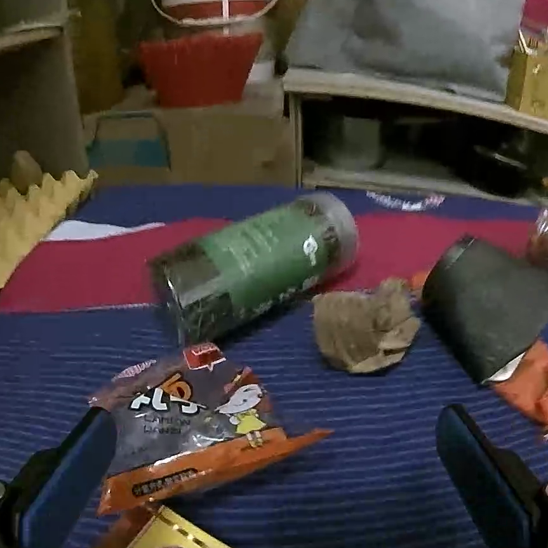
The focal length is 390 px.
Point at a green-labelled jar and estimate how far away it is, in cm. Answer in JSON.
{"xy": [260, 270], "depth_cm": 21.1}
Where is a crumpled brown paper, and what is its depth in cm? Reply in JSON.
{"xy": [362, 328], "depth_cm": 19.8}
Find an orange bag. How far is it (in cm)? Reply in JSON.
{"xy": [540, 388], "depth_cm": 18.7}
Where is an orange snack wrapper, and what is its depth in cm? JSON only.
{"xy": [197, 430], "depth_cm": 13.3}
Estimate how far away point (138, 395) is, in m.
0.153
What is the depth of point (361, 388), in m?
0.202
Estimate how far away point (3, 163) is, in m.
0.570
